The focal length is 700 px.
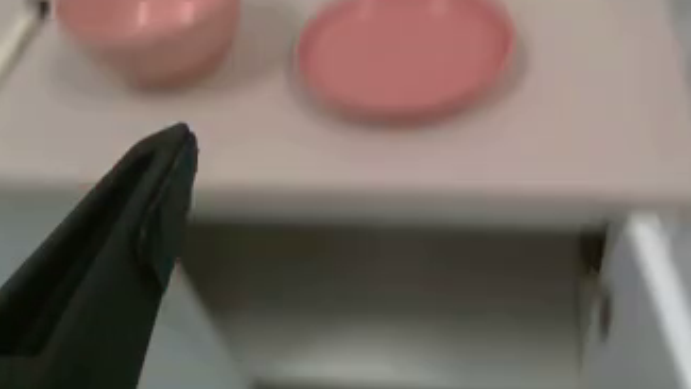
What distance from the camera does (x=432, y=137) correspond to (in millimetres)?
473

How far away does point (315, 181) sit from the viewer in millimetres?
466

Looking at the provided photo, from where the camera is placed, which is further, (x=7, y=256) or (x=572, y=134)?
(x=7, y=256)

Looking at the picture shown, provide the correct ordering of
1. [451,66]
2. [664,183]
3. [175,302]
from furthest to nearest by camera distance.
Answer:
[175,302] > [451,66] > [664,183]

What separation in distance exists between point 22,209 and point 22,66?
0.155 m

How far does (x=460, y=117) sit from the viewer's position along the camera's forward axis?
1.575 ft

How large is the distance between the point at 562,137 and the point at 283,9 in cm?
27.8

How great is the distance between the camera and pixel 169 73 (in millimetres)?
531

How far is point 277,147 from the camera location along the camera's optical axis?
495mm

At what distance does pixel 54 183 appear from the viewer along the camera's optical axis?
514 mm

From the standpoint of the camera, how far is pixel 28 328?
8.9cm

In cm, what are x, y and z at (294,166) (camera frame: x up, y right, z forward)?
(1.9, -3.5, 47.9)

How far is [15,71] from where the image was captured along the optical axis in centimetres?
61.6

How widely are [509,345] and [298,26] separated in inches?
16.04

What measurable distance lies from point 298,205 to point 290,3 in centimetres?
22.7

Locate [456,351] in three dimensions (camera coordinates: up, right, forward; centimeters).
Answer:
(-17.2, 12.0, 75.4)

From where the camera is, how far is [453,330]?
76.9 cm

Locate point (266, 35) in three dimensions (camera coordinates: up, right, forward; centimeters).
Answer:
(13.4, -6.6, 58.4)

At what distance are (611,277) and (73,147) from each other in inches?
15.97

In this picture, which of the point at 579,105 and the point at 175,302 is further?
the point at 175,302

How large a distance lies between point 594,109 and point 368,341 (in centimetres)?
41.8

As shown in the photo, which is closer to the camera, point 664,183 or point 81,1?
point 664,183

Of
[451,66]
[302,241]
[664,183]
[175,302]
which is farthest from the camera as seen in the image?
[302,241]
